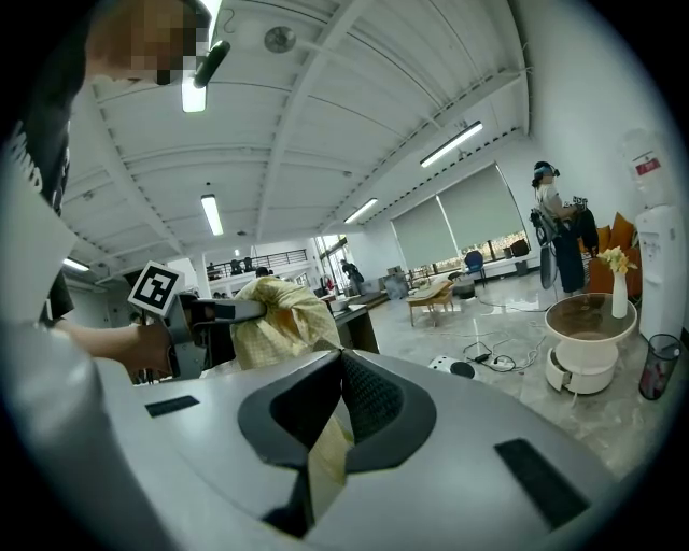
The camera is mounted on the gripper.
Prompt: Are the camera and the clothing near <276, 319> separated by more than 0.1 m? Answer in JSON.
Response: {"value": true}

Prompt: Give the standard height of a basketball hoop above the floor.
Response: 10 feet (about 3.05 m)

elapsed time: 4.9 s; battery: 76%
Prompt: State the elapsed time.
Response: 4.9 s

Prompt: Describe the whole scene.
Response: A wide fisheye view shows a large white room with a high ceiling, strip lights and a shiny floor. Gripper jaws fill the foreground near a piece of checked fabric, with someone's arm on the left. On the right, a person wearing headgear stands near a round table and a water dispenser.

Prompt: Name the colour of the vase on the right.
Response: White

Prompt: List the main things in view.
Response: A gripper, a checked cloth, a square black-and-white marker, people, a round table, a vase of flowers, a water dispenser, a waste bin, chairs and ceiling lights.

